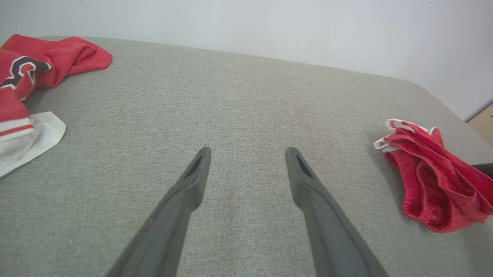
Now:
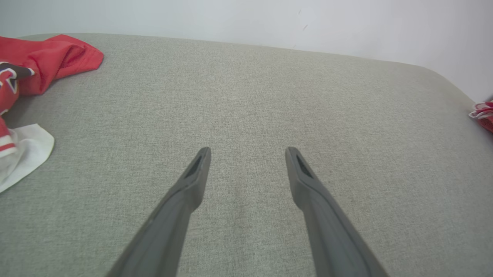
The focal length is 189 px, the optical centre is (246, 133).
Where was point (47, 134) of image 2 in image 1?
[60, 121]
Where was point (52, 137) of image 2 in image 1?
[64, 124]
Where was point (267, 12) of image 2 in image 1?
[263, 27]
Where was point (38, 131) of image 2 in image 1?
[52, 118]
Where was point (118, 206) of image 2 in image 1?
[121, 184]
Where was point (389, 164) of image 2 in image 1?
[367, 162]
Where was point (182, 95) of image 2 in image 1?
[182, 94]
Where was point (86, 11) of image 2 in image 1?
[95, 18]
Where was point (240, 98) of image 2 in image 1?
[234, 99]
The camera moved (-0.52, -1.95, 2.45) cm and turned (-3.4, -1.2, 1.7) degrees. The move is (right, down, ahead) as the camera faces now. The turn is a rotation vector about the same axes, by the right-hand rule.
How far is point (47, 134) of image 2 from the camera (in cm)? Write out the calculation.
Match in image 1: (60, 121)
Lens distortion: too large to triangulate
Depth by eye ≈ 17.1 cm
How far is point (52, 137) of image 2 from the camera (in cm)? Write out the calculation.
Match in image 1: (64, 124)
Lens distortion: too large to triangulate
Depth by eye ≈ 17.0 cm
